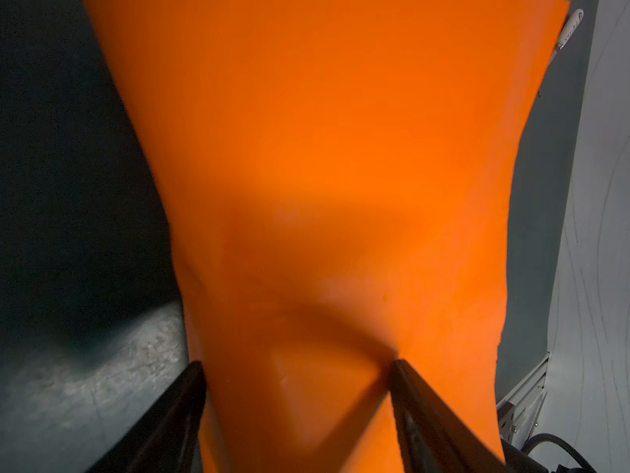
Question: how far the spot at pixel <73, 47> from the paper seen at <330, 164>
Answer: 10.4 cm.

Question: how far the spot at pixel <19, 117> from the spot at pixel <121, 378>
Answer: 10.0 cm.

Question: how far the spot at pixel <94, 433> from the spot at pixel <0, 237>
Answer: 8.2 cm.

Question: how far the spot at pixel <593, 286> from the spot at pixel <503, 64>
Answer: 65.9 cm.

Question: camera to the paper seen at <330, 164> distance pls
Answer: 5.7 cm.

